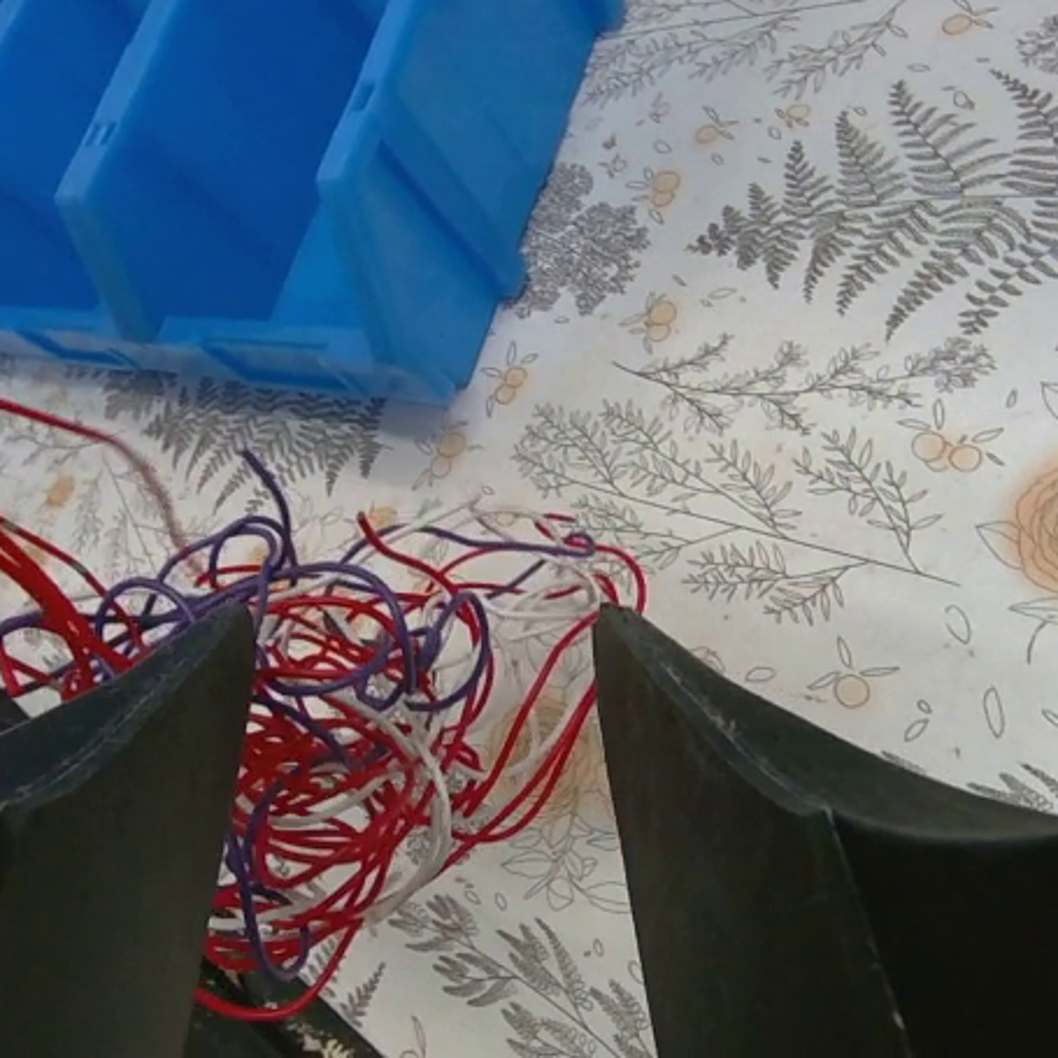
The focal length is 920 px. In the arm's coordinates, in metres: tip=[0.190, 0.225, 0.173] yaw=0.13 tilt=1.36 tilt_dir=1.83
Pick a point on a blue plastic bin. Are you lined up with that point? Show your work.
Blue plastic bin: pixel (252, 161)
Spot straight below the gripper: (708, 776)
Offset right in the picture: about -0.159 m
Offset up in the picture: about 0.283 m
Picture right, in the arm's axes = (cos(yaw), sin(yaw)) = (cos(0.13), sin(0.13)) = (0.992, 0.130)
Picture up, in the arm's axes = (-sin(yaw), cos(yaw)) = (-0.130, 0.992)
Move = offset right * picture right + offset up * picture up = -0.159 * (0.992, 0.130) + 0.283 * (-0.130, 0.992) = (-0.195, 0.260) m
Target = tip + move = (0.190, 0.225) + (-0.195, 0.260) = (-0.005, 0.485) m
Length of the move = sqrt((-0.195)^2 + 0.260^2) = 0.325 m
Lined up (within 0.02 m)? 0.325 >= 0.02, so no
